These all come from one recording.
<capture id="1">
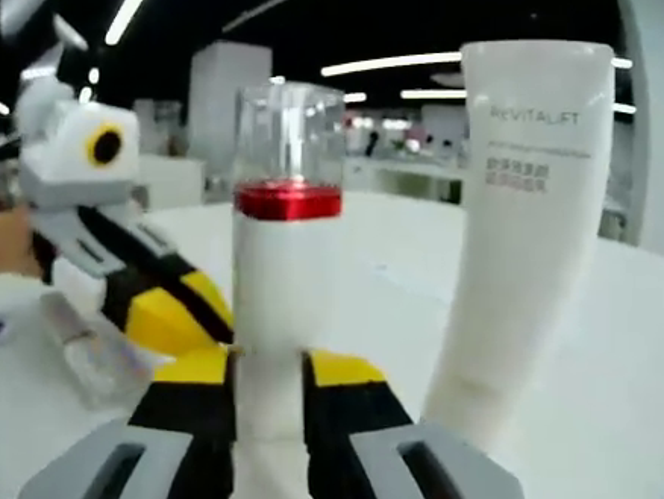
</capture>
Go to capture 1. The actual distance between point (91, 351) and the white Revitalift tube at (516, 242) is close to 0.215 meters.
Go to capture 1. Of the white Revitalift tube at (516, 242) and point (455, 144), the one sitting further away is point (455, 144).
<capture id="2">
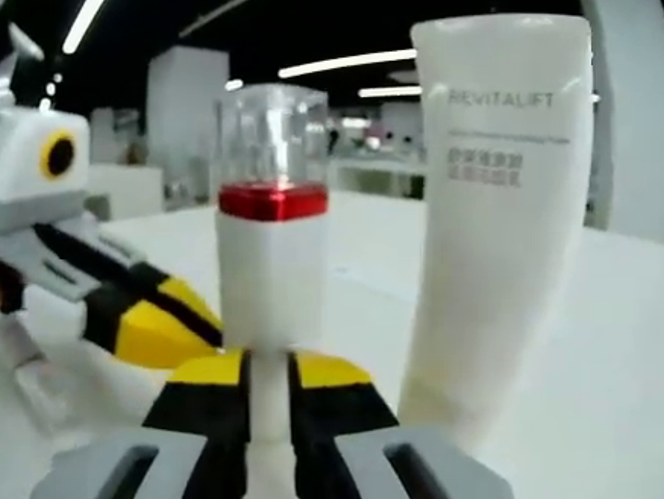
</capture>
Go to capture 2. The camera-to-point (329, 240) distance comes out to 0.509 meters.
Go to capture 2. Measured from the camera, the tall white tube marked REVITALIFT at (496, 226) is 0.079 meters away.
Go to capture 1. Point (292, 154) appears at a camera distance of 0.099 meters.
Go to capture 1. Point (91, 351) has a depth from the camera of 0.146 meters.
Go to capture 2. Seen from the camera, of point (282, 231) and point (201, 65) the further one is point (201, 65).
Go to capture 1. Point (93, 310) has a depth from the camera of 0.228 meters.
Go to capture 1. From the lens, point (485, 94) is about 0.093 meters away.
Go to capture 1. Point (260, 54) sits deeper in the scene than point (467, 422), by 4.097 meters.
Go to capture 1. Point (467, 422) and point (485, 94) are 0.119 meters apart.
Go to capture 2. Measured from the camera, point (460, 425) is 0.092 meters away.
